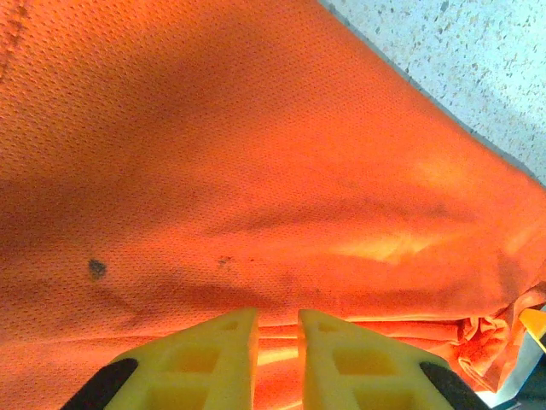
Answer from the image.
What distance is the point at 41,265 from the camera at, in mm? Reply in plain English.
Seen from the camera, the point at 41,265 lies at a depth of 90 millimetres.
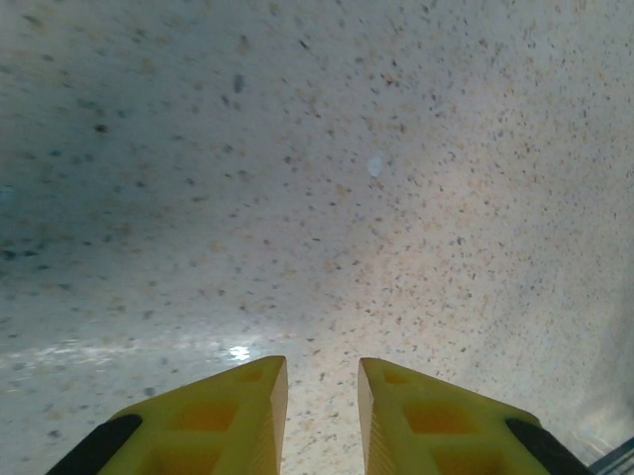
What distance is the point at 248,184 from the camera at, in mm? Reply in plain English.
Seen from the camera, the point at 248,184 lies at a depth of 128 millimetres.
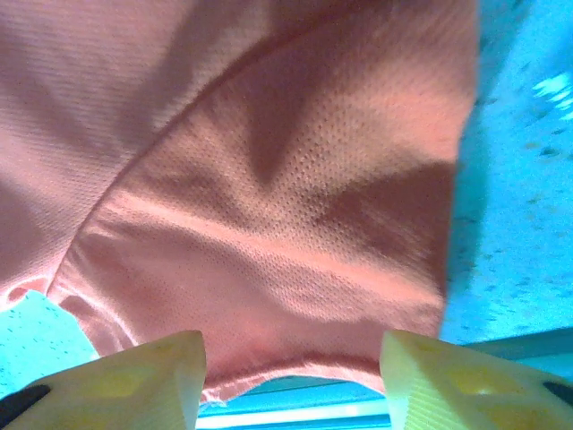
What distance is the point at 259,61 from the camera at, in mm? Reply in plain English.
Seen from the camera, the point at 259,61 lies at a depth of 78 millimetres.
